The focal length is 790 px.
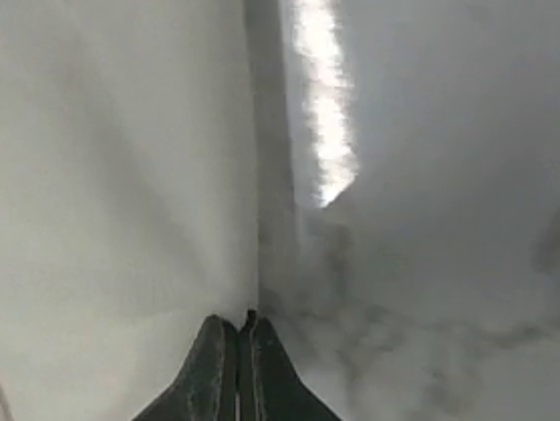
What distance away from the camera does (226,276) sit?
149 millimetres

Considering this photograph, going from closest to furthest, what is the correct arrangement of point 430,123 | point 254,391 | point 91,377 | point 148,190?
1. point 254,391
2. point 430,123
3. point 148,190
4. point 91,377

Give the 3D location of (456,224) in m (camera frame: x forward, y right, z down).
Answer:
(0.130, 0.029, 0.002)

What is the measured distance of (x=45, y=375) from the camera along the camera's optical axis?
0.18 meters

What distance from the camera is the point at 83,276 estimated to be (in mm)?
162

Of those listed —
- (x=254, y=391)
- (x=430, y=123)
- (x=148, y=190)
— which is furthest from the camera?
(x=148, y=190)

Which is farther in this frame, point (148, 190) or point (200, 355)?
point (148, 190)

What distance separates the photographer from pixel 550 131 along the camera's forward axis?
4.70 inches

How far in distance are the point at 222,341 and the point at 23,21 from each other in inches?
2.81

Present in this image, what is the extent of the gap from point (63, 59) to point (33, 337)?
65mm

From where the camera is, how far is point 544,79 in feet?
0.38

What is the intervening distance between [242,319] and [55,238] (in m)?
0.04

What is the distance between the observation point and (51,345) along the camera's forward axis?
0.566ft

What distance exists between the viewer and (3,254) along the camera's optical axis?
16.8 cm

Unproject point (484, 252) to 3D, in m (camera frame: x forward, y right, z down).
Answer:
(0.130, 0.033, 0.007)

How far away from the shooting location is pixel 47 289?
167mm

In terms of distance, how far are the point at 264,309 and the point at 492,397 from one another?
4.4 centimetres

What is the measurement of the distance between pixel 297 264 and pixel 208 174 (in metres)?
0.02

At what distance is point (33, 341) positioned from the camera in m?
0.17

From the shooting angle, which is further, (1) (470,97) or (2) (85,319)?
(2) (85,319)

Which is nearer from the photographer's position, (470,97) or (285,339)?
(470,97)

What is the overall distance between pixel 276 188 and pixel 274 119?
0.041ft

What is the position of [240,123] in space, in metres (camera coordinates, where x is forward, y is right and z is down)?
(0.137, -0.007, -0.015)
